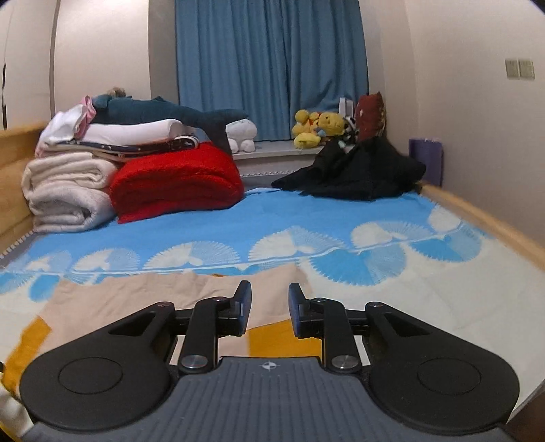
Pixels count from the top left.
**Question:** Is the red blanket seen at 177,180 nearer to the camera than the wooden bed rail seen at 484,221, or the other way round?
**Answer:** The wooden bed rail, by the look of it.

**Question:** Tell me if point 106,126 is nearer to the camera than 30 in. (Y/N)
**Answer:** N.

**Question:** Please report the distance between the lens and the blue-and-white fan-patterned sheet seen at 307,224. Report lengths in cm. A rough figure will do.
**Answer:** That's 85 cm.

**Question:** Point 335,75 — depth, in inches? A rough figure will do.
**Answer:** Depth: 78 in.

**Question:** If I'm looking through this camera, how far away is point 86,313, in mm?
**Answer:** Somewhere near 361 mm.

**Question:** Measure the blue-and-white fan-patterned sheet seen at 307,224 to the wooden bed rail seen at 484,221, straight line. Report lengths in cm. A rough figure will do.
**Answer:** Roughly 65 cm in a straight line.

